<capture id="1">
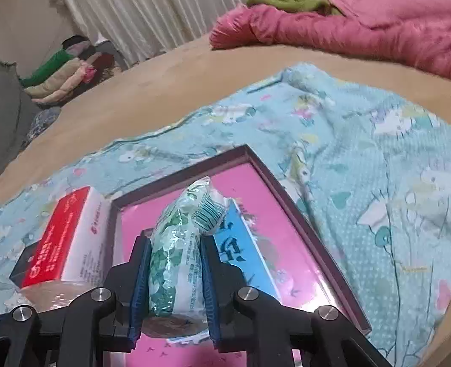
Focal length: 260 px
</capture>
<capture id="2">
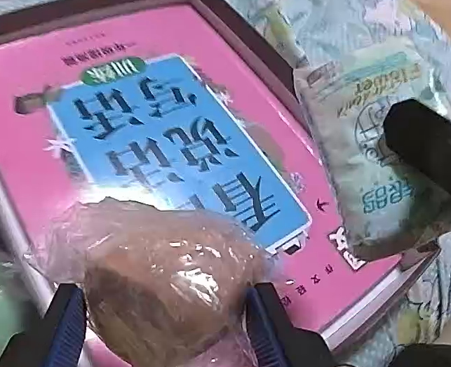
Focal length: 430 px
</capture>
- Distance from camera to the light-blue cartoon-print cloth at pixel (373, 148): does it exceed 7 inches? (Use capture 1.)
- Yes
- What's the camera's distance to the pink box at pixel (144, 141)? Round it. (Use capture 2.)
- From the lens, the pink box at pixel (144, 141) is about 11 inches away.
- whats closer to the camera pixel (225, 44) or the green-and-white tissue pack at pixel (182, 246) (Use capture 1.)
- Of pixel (225, 44) and the green-and-white tissue pack at pixel (182, 246), the lower depth value goes to the green-and-white tissue pack at pixel (182, 246).
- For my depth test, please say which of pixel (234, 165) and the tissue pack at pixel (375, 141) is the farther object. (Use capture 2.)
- Checking pixel (234, 165) against the tissue pack at pixel (375, 141), the farther from the camera turns out to be pixel (234, 165).
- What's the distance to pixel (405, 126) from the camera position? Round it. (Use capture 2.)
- From where the picture was taken, pixel (405, 126) is about 5 inches away.
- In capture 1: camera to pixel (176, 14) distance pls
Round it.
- The camera sees pixel (176, 14) at a depth of 94 inches.
